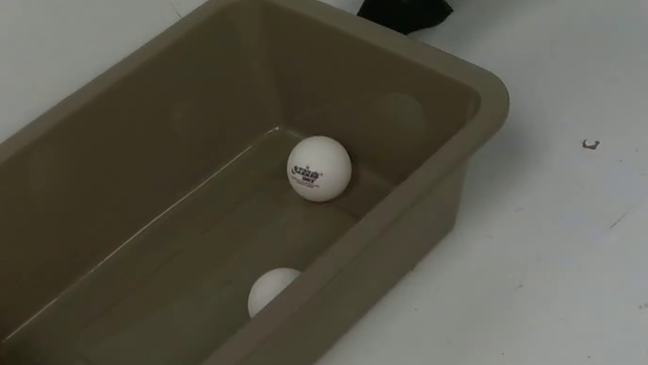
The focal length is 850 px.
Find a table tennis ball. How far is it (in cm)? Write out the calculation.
Pixel: (319, 159)
Endpoints: (305, 197), (333, 139)
Size in the image = √((333 − 305)² + (197 − 139)²) = 64 px
True size ≈ 3.9 cm
Depth = focal length × true size / size in the image = 850 × 3.9 / 64 = 51.8 cm
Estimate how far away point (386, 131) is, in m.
0.50
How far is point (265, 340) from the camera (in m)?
0.35
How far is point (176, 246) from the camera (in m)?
0.54
